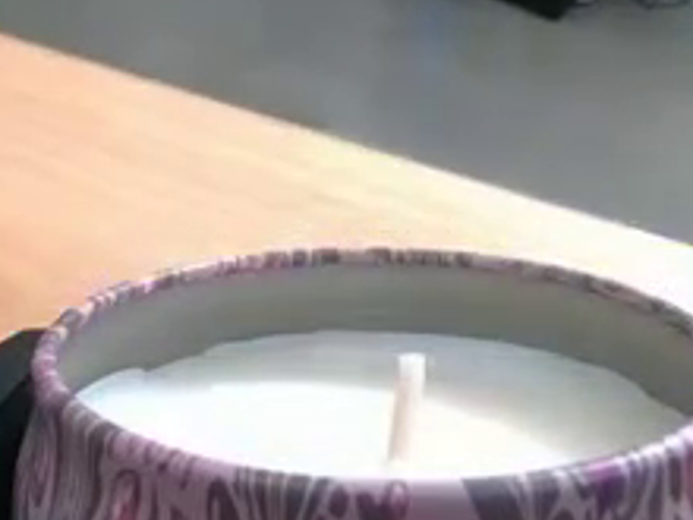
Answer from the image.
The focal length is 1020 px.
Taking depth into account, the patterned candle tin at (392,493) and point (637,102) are 2338 mm apart.
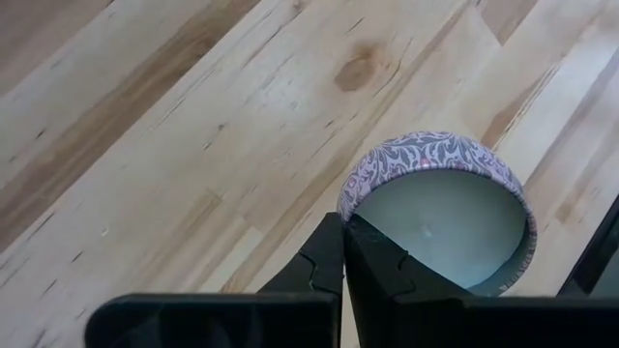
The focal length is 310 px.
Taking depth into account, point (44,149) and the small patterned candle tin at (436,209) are 170 mm apart.
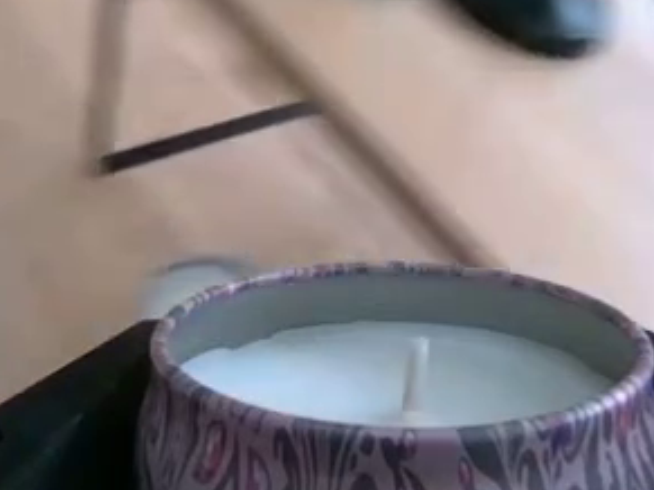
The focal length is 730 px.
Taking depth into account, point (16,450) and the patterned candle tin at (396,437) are 34 mm apart.
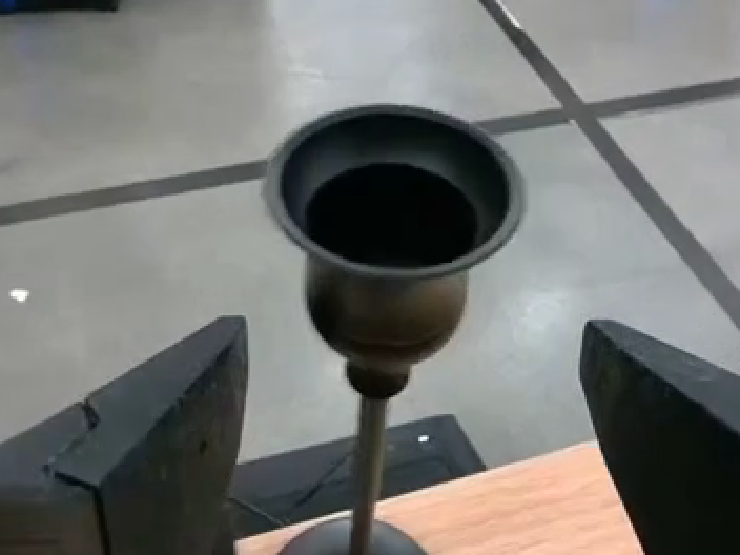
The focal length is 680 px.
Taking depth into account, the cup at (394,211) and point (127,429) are 47 mm apart.
